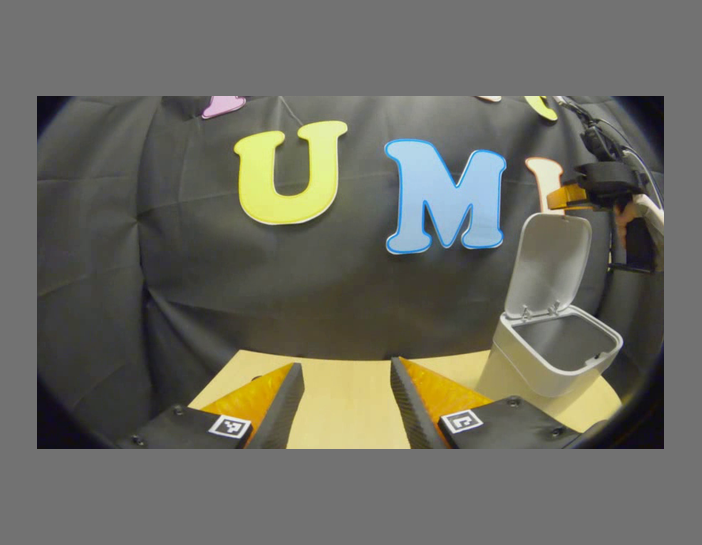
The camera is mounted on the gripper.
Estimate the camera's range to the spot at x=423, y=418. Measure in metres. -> about 0.076m
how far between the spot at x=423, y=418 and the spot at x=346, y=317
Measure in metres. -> about 0.563m
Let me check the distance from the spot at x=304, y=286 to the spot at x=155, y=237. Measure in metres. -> about 0.632m
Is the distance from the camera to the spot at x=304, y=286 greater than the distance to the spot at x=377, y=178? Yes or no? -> yes
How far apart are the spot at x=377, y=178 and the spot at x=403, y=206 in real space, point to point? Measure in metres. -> about 0.107m
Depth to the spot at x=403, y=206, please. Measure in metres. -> about 0.545m
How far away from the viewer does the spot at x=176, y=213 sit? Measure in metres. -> about 0.594m
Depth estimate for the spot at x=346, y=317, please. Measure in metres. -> about 0.631m
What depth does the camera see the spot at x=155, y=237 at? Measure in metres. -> about 0.620m
